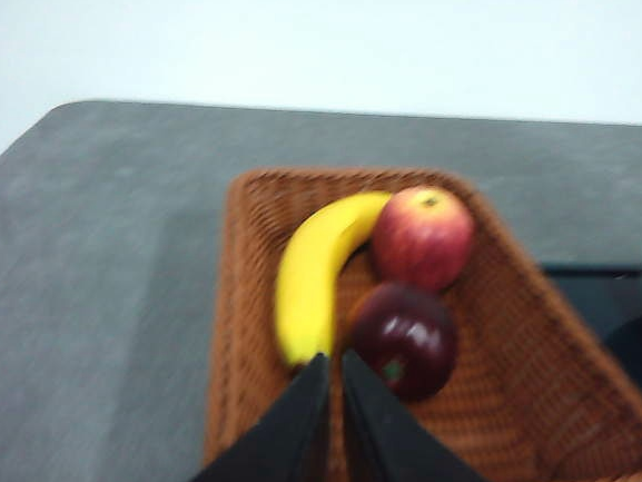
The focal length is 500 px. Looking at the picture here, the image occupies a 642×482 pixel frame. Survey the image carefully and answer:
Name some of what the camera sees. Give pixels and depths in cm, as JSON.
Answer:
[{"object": "red apple", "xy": [421, 236], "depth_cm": 32.7}, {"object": "banana", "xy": [312, 272], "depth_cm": 31.6}, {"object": "dark maroon fruit", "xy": [404, 336], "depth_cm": 25.7}, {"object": "wicker basket", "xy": [527, 367], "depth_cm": 28.3}]

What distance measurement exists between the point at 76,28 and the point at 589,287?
0.637 m

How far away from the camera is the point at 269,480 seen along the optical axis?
0.072 metres

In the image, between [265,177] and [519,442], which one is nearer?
[519,442]

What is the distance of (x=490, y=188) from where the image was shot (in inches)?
21.35

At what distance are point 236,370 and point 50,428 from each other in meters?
0.115

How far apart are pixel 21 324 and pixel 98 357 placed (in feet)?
0.207

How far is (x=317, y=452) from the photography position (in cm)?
9.7

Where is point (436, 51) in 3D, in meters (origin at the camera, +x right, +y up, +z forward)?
(0.156, 0.255, 0.680)

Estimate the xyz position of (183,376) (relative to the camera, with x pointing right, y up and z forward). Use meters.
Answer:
(-0.082, -0.081, 0.304)

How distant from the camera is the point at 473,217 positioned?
375mm

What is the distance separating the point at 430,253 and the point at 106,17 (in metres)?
0.528

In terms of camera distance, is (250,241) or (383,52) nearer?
(250,241)

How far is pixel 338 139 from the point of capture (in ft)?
2.068

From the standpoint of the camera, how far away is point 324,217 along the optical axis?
367 millimetres

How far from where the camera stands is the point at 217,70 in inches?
26.53

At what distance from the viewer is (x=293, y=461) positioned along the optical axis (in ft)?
0.253
